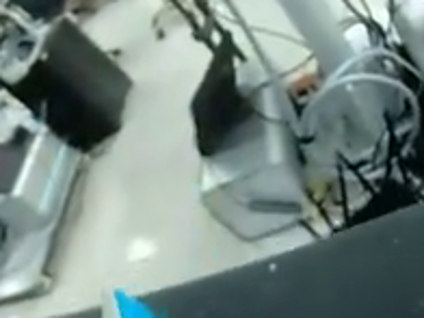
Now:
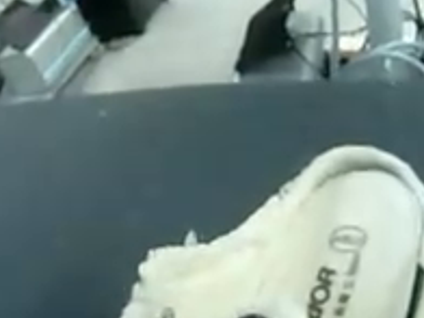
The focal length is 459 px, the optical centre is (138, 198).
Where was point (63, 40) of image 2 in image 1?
[45, 166]
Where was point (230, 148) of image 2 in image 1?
out of view
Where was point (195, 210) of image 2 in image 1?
out of view
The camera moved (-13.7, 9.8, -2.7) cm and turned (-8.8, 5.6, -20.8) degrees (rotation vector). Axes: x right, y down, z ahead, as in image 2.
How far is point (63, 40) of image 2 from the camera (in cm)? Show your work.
In image 1: (45, 166)
Lens distortion: too large to triangulate
Depth by eye ≈ 198.9 cm
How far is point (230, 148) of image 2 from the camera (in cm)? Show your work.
In image 1: out of view, so can't triangulate
Depth by eye ≈ 29.1 cm
